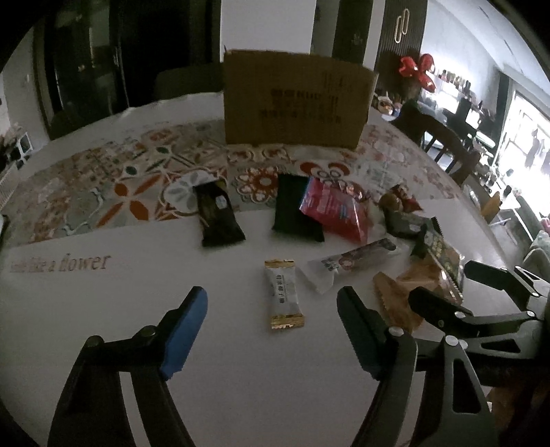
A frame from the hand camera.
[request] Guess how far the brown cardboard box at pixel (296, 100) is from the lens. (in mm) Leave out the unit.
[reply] 262
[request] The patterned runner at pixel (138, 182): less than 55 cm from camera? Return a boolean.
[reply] True
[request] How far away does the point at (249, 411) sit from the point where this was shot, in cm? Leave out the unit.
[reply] 10.5
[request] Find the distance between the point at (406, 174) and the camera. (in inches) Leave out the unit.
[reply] 12.1
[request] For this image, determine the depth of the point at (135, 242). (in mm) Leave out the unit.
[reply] 186
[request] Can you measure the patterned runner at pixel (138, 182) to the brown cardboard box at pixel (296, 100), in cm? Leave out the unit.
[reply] 25.5
